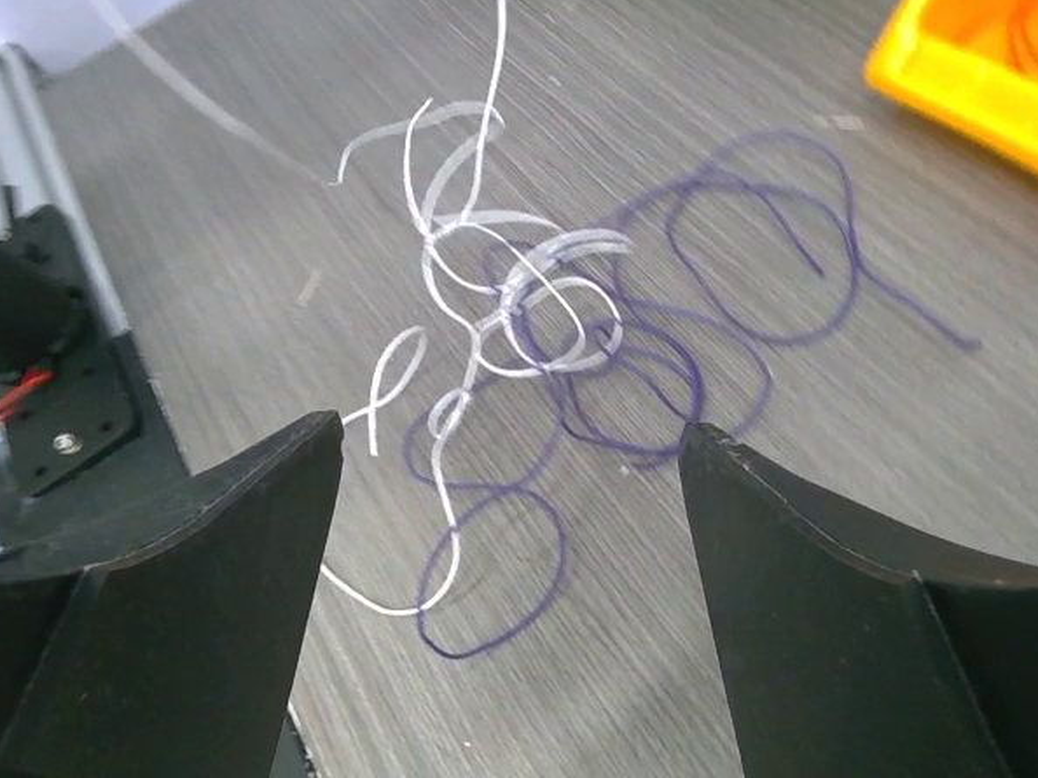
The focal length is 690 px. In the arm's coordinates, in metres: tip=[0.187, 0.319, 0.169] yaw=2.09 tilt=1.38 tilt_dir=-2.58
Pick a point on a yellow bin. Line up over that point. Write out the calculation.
Yellow bin: pixel (939, 60)
Spot straight below the gripper: (593, 578)
Error right in the image: about 0.171 m
Error up in the image: about 0.205 m
Image right, in the arm's axes = (cos(yaw), sin(yaw)) = (cos(2.09), sin(2.09)) = (-0.496, 0.868)
Image up, in the arm's axes = (-sin(yaw), cos(yaw)) = (-0.868, -0.496)
Move = error right * image right + error up * image up = 0.171 * (-0.496, 0.868) + 0.205 * (-0.868, -0.496) = (-0.263, 0.047) m
Goal = tip + move = (0.187, 0.319) + (-0.263, 0.047) = (-0.076, 0.366) m
Length of the move = sqrt((-0.263)^2 + 0.047^2) = 0.267 m
Already lined up (within 0.02 m)? 0.267 >= 0.02, so no
